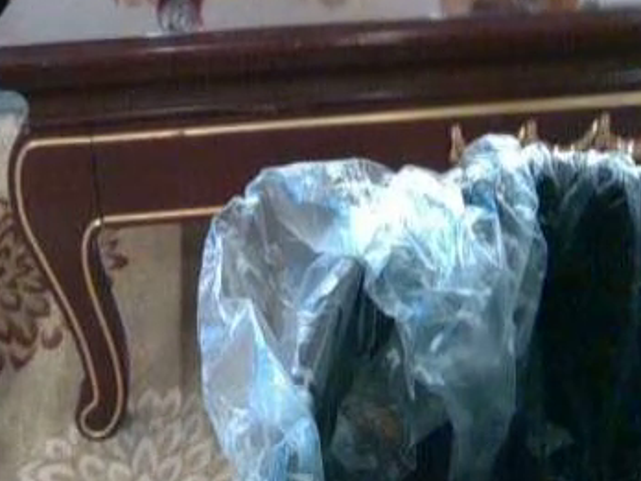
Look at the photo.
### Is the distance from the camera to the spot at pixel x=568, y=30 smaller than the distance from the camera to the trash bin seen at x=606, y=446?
nope

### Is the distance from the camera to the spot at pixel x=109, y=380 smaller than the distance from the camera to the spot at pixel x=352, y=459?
nope

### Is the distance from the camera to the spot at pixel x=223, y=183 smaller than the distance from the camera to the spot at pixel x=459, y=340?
nope

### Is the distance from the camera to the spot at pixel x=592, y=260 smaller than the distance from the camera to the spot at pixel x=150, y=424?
yep

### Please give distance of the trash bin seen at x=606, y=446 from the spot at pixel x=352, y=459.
11 cm

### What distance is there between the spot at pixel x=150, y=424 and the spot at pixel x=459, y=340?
Looks like 90 cm.

